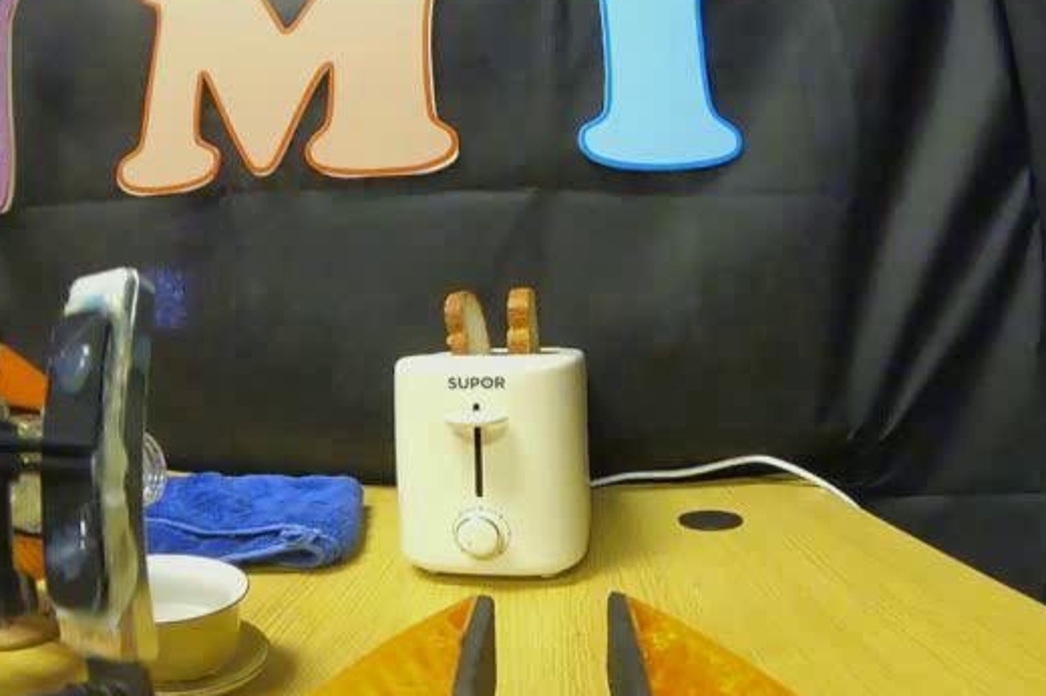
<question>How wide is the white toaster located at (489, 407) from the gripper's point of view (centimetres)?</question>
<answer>13 centimetres</answer>
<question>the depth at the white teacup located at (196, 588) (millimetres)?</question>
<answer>244 millimetres</answer>
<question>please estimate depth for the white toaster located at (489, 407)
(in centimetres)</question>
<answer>39 centimetres</answer>
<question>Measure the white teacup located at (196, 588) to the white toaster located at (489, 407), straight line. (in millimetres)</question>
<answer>210 millimetres</answer>
